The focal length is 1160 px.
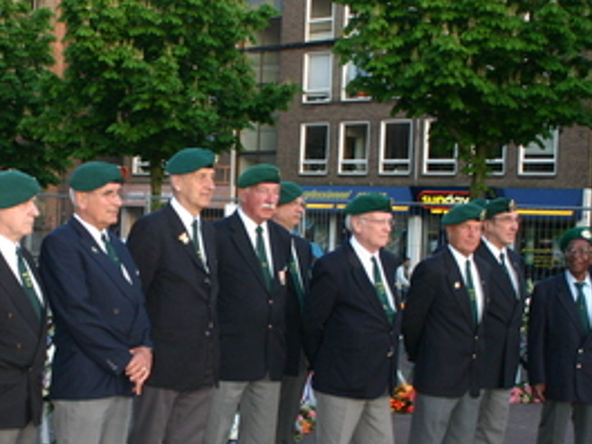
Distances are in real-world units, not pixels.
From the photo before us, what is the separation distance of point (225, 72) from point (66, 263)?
76.9 feet

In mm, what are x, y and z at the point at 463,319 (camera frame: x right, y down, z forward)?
(1067, 629, 7585)

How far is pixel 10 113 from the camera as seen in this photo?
32279 mm

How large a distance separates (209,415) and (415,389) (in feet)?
4.98

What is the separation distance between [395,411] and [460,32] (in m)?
13.4

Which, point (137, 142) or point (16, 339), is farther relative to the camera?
point (137, 142)

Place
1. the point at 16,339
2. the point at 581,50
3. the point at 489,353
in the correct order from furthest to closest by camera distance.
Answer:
1. the point at 581,50
2. the point at 489,353
3. the point at 16,339

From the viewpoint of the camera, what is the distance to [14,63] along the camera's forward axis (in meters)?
32.3

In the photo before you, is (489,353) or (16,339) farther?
(489,353)

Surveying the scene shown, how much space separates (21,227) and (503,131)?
1961cm

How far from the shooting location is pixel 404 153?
41.9 m

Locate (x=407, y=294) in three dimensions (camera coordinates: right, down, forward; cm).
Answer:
(74, 49, 787)

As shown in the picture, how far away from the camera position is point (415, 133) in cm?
4124

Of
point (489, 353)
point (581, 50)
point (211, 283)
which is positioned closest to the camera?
point (211, 283)

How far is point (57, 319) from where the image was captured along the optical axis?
5.87m

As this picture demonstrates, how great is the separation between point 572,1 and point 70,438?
20.1 metres

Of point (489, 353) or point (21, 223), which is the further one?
point (489, 353)

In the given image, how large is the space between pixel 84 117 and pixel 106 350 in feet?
79.1

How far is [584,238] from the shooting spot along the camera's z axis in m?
8.60

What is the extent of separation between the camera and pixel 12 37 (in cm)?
3210

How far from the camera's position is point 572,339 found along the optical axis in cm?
853

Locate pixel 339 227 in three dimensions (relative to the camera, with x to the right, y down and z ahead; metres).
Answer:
(1.22, 0.16, 33.35)

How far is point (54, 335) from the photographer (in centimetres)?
601
